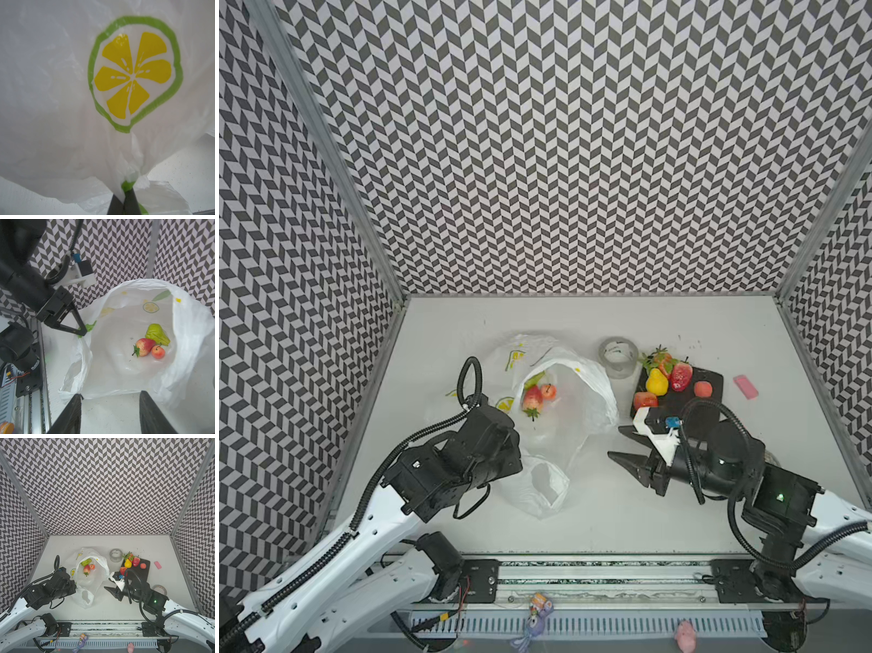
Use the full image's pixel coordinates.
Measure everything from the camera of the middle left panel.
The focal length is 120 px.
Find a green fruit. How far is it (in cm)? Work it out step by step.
Location: (157, 334)
Edges: (148, 328), (170, 341)
Apparent size = sqrt((170 - 148)**2 + (341 - 328)**2) = 26 px
Actual size ~ 9.1 cm
Distance from the camera = focal length * actual size / apparent size = 120 * 9.1 / 26 = 42.0 cm
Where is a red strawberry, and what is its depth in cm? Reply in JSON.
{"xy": [144, 347], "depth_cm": 37.6}
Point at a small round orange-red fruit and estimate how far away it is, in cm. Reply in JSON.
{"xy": [157, 352], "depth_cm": 37.8}
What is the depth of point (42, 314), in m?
0.204
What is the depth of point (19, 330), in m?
0.313
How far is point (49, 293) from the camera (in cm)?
21.5
